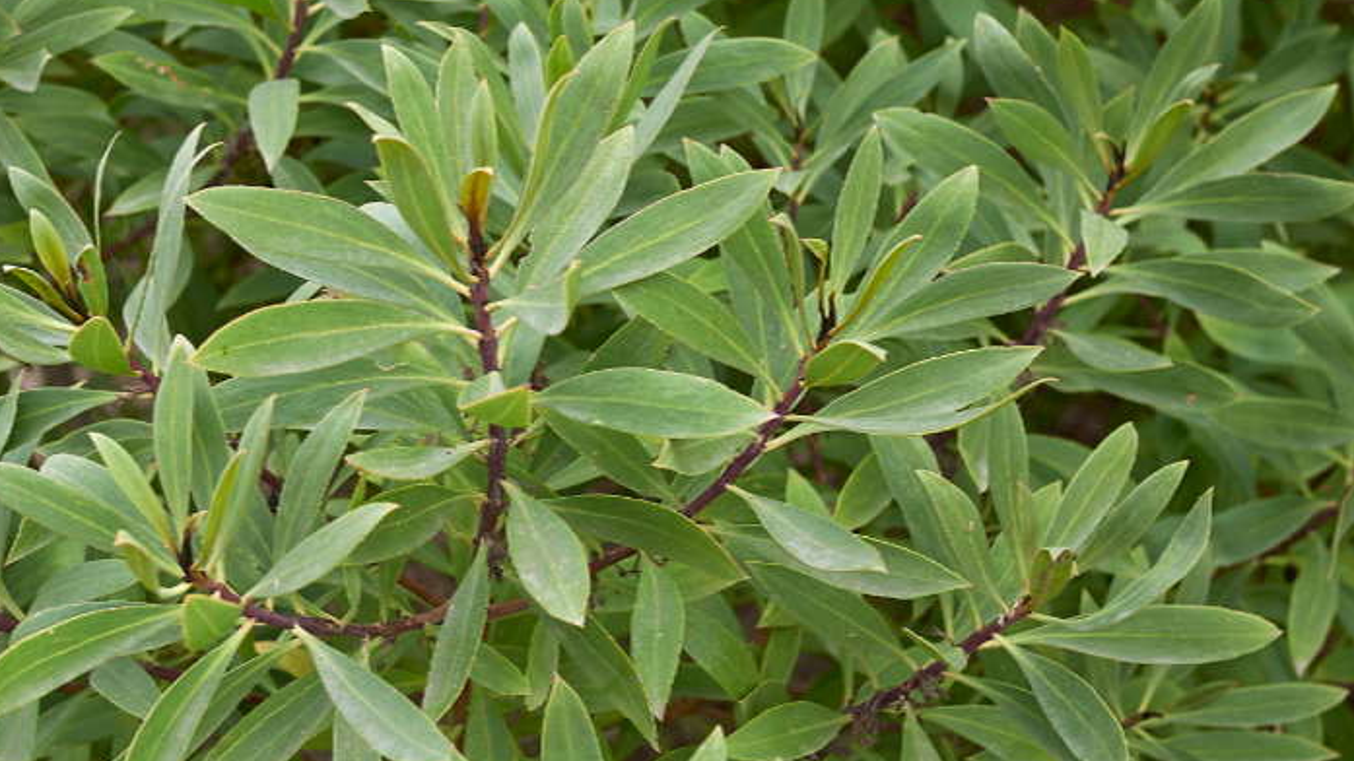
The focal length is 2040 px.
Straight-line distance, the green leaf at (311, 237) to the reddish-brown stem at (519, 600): 14.7 cm.
